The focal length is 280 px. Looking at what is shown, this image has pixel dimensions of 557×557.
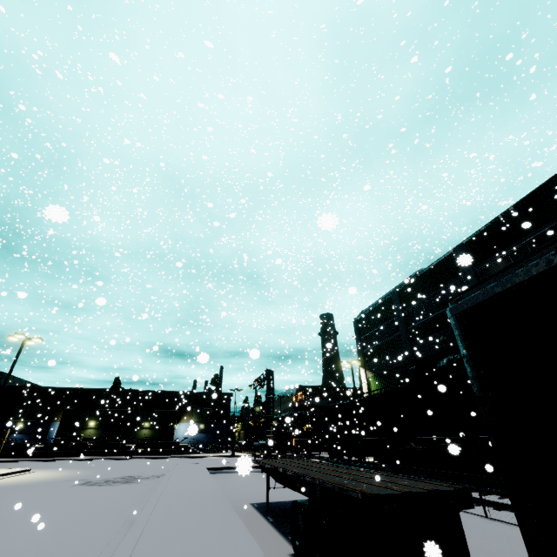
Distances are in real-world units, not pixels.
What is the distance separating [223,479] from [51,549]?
15.2 metres

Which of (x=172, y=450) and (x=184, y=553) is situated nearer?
(x=184, y=553)

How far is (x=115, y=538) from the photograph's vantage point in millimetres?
7051

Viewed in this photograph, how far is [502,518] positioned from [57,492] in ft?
62.6

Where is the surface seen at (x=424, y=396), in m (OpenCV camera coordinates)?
(8.76, 7.09, 16.73)

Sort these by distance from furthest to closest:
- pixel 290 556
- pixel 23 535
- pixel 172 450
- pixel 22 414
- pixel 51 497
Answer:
1. pixel 22 414
2. pixel 172 450
3. pixel 51 497
4. pixel 23 535
5. pixel 290 556

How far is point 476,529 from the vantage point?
24.5 ft

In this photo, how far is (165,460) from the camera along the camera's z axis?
35531mm

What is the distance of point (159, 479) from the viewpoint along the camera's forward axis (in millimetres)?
17953

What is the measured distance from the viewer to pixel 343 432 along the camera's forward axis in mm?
25016

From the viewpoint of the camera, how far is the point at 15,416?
48.4 m

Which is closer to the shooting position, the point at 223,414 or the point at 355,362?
the point at 355,362

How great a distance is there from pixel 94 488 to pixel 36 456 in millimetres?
34783

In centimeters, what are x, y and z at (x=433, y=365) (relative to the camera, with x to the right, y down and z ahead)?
(1265, 712, 2267)

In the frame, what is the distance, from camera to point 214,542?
609cm

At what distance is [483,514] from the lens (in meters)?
8.39

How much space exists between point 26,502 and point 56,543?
7529 mm

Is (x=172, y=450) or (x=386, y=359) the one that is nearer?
(x=386, y=359)

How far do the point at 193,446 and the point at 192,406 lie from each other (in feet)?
26.0

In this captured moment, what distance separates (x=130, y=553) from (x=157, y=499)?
240 inches

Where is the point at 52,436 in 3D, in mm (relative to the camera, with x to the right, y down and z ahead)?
(-38900, 27207, 47969)

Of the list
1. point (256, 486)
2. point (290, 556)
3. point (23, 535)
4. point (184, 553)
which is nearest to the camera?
point (184, 553)

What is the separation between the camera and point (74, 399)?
51.4m
